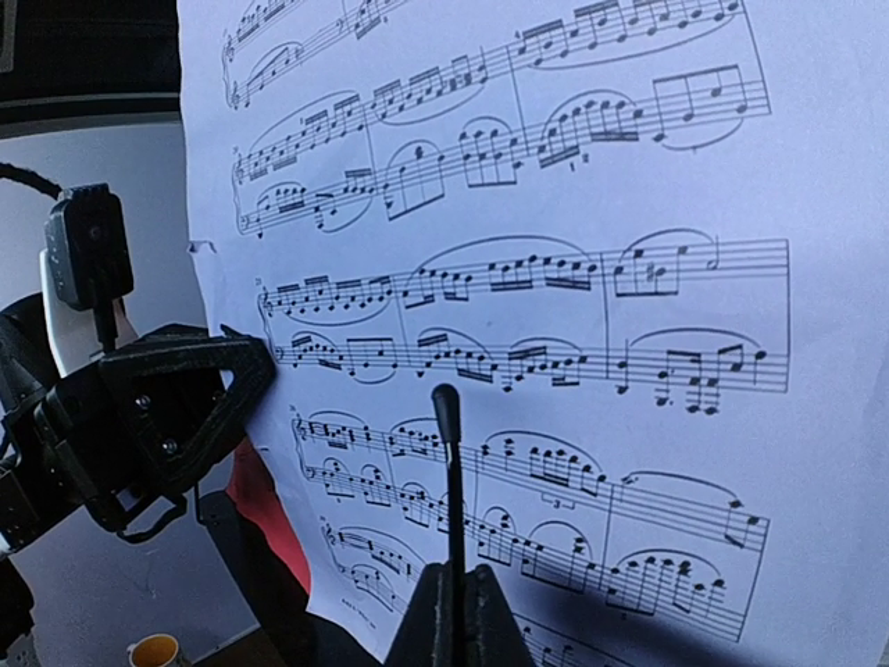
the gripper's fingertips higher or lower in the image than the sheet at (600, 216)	lower
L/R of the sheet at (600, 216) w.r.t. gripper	right
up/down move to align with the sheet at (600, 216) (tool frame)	up by 73 millimeters
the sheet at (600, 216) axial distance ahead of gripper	19 millimeters
